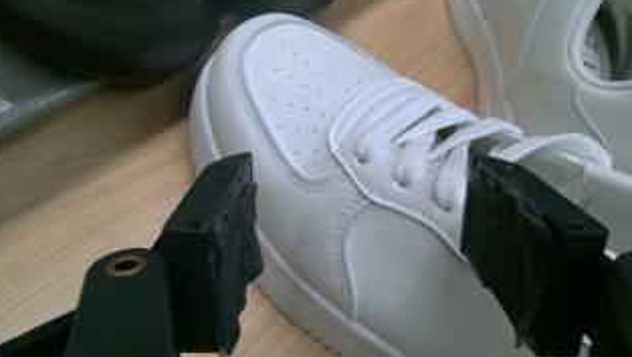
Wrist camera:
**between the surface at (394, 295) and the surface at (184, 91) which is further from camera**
The surface at (184, 91)

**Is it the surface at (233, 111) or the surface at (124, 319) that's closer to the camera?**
The surface at (124, 319)

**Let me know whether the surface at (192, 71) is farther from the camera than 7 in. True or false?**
True

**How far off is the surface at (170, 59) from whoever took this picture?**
7.8 in

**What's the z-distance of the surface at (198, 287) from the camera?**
2.9 in

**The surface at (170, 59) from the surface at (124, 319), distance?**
6.4 in

